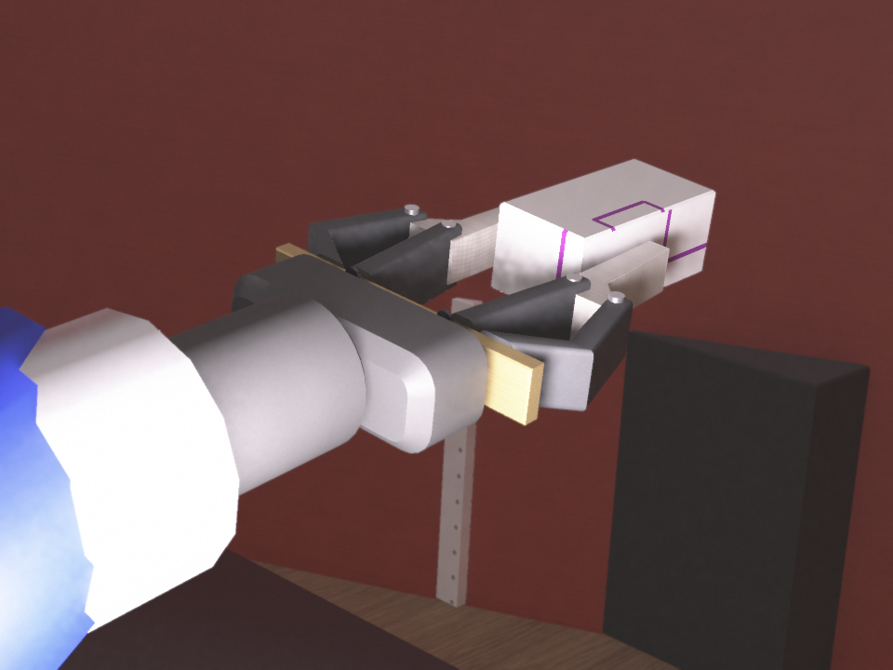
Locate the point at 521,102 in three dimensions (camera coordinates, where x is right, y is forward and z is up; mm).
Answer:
(129, 2750, 400)

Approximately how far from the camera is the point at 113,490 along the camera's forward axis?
33.3 cm

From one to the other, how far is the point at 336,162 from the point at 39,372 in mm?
2584

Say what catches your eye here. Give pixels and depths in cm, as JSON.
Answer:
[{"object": "box", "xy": [601, 225], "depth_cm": 48.1}]

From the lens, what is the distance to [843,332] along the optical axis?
265.8cm

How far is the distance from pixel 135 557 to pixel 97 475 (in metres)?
0.022

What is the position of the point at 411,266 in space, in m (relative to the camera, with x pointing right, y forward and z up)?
(-0.010, 0.465, 0.020)

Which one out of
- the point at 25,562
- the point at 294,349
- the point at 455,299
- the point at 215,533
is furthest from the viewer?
the point at 455,299

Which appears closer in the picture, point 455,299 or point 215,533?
point 215,533

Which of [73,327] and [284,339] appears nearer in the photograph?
[73,327]

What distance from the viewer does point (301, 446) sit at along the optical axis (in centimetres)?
39.2

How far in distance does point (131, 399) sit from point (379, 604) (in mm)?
2732

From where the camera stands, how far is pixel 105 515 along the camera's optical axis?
1.088 ft

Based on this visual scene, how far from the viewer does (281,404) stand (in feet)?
1.254

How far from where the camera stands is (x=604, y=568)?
2.921 metres

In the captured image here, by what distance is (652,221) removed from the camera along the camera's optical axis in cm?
49.5

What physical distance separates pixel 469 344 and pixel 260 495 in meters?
2.772

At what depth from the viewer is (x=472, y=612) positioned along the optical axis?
3015mm
